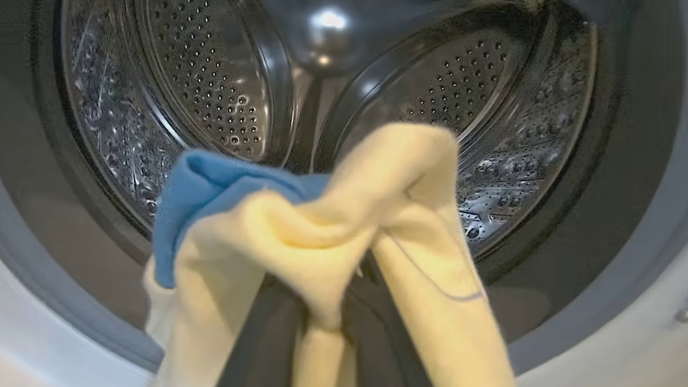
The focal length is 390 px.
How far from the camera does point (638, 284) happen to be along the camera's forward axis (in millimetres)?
180

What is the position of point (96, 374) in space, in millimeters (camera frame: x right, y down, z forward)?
(-159, 117, 245)

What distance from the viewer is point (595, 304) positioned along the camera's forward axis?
0.189 meters

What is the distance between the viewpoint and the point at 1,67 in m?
0.166

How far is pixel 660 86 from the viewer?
142mm

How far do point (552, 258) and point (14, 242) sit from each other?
27.4 cm

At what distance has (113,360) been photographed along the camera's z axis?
0.237m

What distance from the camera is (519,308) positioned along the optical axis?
0.696ft

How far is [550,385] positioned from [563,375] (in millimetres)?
11

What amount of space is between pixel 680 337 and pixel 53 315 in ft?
1.104

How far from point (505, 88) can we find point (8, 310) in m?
0.491

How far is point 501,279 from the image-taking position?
232 millimetres

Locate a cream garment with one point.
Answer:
(328, 228)

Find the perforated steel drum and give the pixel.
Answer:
(199, 67)

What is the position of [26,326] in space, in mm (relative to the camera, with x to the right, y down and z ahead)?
(-187, 79, 220)

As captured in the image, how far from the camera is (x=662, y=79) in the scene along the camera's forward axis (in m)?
0.140
